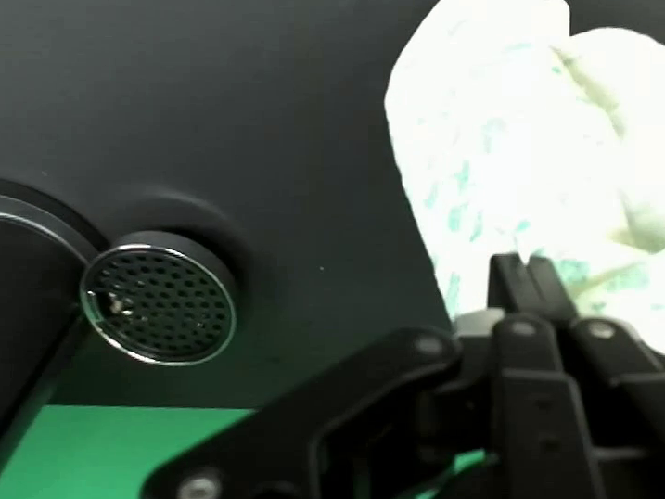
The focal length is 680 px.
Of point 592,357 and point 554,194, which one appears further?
point 554,194

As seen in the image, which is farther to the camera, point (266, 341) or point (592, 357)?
point (266, 341)

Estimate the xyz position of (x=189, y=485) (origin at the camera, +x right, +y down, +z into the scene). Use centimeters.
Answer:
(-1.8, 3.0, 8.9)

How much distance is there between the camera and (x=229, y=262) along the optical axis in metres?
0.42

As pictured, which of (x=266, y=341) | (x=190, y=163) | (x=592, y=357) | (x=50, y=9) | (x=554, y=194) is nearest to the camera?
(x=592, y=357)

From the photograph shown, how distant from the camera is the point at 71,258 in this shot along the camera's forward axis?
1.357 feet

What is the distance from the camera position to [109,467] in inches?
21.17

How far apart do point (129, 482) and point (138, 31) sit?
1.157 feet

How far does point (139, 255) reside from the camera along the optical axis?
389mm

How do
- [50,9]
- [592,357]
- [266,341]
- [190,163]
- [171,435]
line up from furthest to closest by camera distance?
[171,435]
[266,341]
[190,163]
[50,9]
[592,357]

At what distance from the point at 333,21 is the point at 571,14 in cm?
11.5

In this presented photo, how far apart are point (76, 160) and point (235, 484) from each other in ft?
1.12

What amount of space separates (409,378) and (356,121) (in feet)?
0.86

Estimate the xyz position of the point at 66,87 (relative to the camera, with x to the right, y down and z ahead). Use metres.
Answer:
(-0.138, -0.085, 0.369)

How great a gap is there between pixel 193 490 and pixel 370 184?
0.30 m

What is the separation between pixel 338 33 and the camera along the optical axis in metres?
0.33

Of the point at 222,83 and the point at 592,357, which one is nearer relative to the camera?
the point at 592,357

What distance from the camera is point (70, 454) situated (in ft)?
1.76

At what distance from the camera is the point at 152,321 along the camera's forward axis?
1.372ft

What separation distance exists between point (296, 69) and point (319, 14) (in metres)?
0.03

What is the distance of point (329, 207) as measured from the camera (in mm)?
392

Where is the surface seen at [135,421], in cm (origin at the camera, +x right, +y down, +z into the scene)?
(-14.2, 12.5, 52.0)

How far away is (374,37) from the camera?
0.33 m
